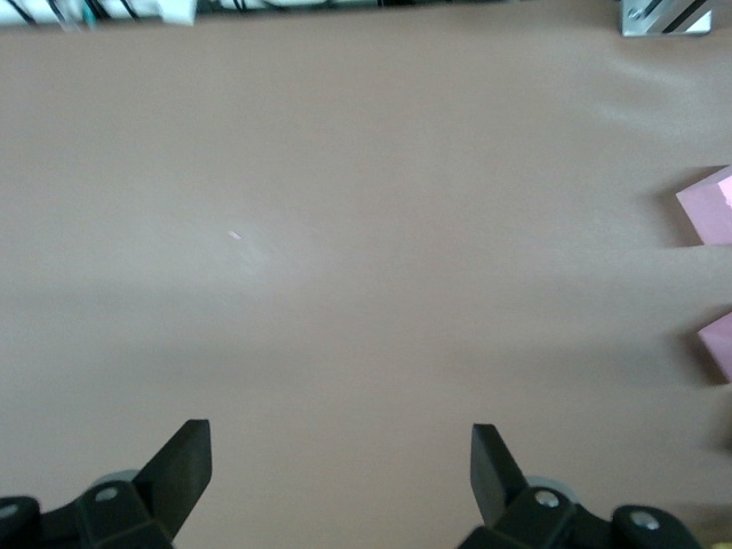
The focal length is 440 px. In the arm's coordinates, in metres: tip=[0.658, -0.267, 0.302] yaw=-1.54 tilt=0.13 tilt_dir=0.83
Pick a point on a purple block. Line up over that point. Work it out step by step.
Purple block: pixel (705, 200)
Where the gripper would land: (387, 337)
Error right in the image ≈ 0.302 m
Error up in the image ≈ 0.129 m
Image right, in the arm's axes = (cos(yaw), sin(yaw)) = (cos(-1.54), sin(-1.54)) = (0.031, -1.000)
Image up, in the arm's axes = (-sin(yaw), cos(yaw)) = (1.000, 0.031)
Move = error right * image right + error up * image up = 0.302 * (0.031, -1.000) + 0.129 * (1.000, 0.031) = (0.138, -0.298) m
New position = tip + move = (0.658, -0.267) + (0.138, -0.298) = (0.796, -0.565) m
Distance to move = sqrt(0.138^2 + (-0.298)^2) = 0.328 m
Lined up before the move (within 0.02 m)? 0.328 >= 0.02, so no
